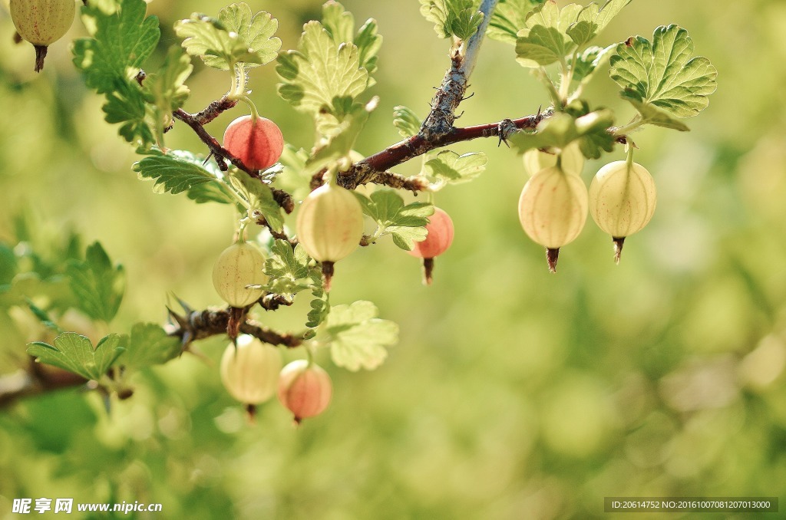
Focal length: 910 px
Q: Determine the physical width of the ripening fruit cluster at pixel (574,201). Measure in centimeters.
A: 3 centimetres.
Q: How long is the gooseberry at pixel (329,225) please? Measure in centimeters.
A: 2 centimetres.
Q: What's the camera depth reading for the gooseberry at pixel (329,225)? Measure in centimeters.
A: 20 centimetres.
